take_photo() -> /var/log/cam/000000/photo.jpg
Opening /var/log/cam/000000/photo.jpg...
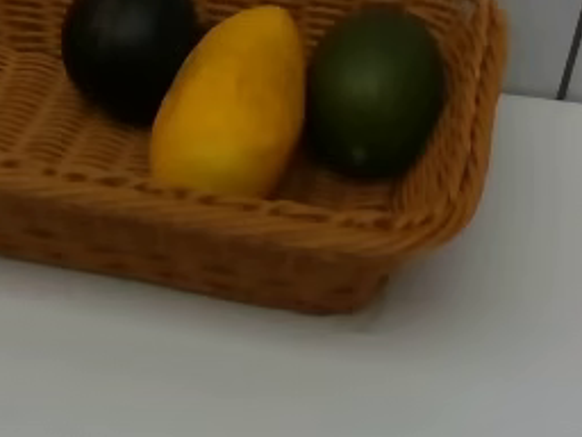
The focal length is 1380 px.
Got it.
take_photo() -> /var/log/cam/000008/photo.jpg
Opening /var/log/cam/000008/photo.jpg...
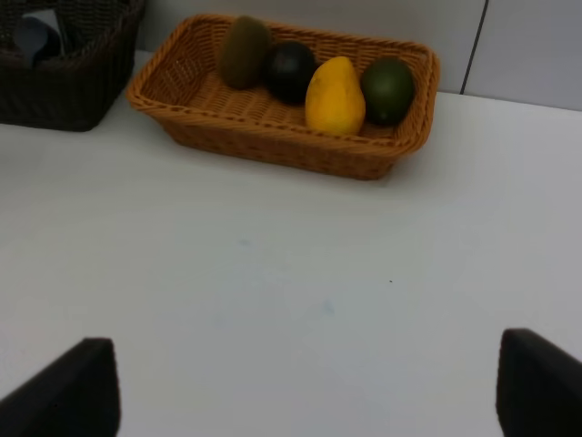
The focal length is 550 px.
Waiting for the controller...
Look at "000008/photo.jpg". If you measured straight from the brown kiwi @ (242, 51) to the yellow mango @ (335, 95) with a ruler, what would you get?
Around 133 mm.
